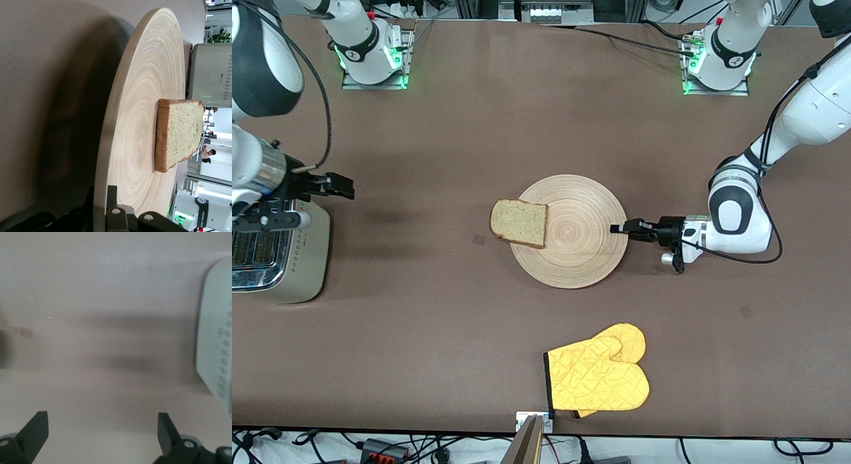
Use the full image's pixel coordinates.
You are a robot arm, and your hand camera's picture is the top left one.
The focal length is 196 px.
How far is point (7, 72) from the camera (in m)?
0.096
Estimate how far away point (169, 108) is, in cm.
28.6
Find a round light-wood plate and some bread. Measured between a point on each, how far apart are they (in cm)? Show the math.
Round light-wood plate: at (139, 141), depth ≈ 25.1 cm
Bread: at (179, 134), depth ≈ 32.2 cm
Offset across the image ≈ 7.5 cm
Depth offset = 32.2 − 25.1 = 7.1 cm
Total distance = √(offset across the image² + depth offset²) = √(7.5² + 7.1²) = 10.3 cm
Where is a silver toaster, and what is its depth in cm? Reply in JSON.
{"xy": [214, 75], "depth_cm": 72.2}
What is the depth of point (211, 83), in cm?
73.7
